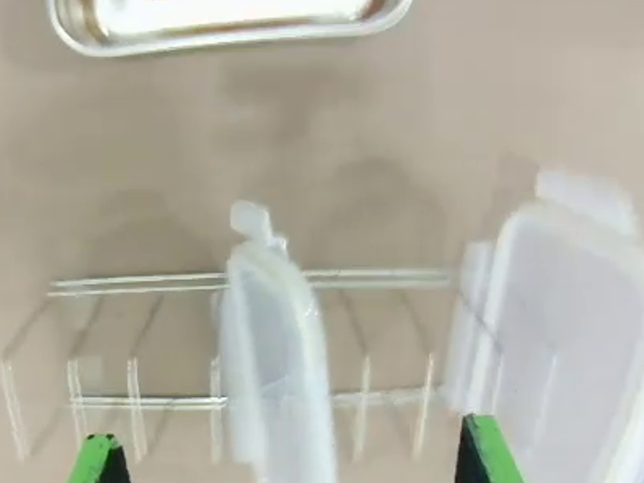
> What distance separates the spot at pixel (263, 186) from the camera?
14.1 in
> What distance separates the spot at pixel (594, 443) from the camera?
10.4 in
> What distance separates the spot at pixel (459, 4) from the camera?
13.3 in
> What distance separates the spot at pixel (606, 172) from the camera?
14.9 in
> What distance separates the spot at pixel (536, 281) from the camera?
12.6 in
> What distance separates the spot at pixel (91, 25) from the camera?
12.5 in
